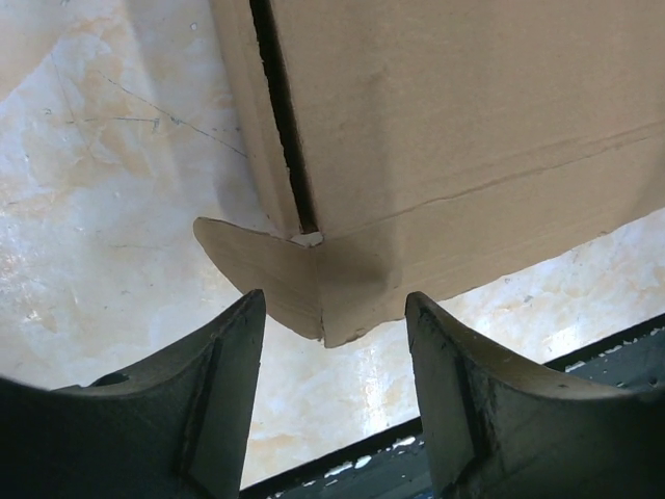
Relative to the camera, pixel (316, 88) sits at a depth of 11.3 cm.
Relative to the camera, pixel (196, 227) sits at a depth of 17.8 cm.
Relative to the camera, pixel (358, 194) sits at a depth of 13.0 cm.
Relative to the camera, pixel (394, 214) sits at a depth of 13.9 cm.
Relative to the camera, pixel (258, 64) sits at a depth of 11.1 cm.
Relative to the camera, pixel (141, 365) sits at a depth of 8.3 cm.
